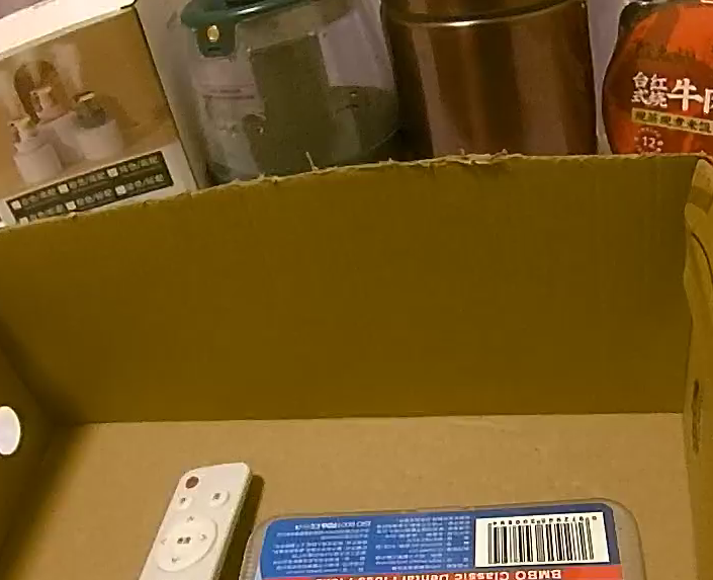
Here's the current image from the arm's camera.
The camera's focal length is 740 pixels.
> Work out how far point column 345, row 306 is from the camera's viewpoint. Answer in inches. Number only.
11.9
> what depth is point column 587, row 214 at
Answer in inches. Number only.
9.9
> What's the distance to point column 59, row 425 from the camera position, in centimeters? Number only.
39.3
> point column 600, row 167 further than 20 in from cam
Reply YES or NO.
NO
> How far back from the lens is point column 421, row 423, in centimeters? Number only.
33.3
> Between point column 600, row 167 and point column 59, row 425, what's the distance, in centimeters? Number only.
30.9
